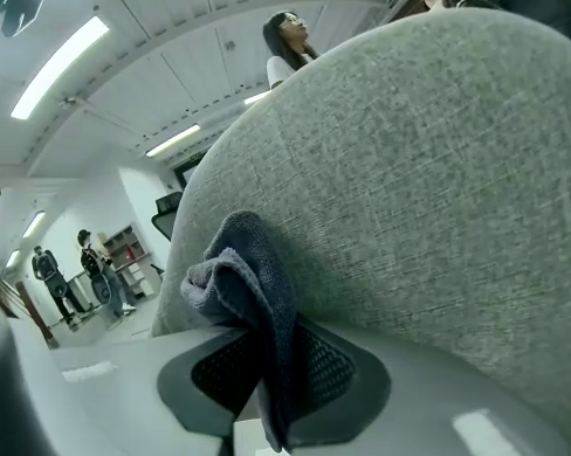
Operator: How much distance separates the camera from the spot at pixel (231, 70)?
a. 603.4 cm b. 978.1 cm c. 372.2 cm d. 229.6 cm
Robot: d
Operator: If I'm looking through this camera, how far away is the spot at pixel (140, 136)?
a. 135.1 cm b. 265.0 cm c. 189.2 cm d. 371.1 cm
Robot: b
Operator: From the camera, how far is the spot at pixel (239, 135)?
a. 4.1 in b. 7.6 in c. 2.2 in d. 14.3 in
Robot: a
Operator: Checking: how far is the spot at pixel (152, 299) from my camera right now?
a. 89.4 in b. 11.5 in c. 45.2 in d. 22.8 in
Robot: a
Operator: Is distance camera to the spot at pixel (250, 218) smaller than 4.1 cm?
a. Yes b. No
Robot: b
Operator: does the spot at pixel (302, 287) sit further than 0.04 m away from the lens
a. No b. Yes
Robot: b
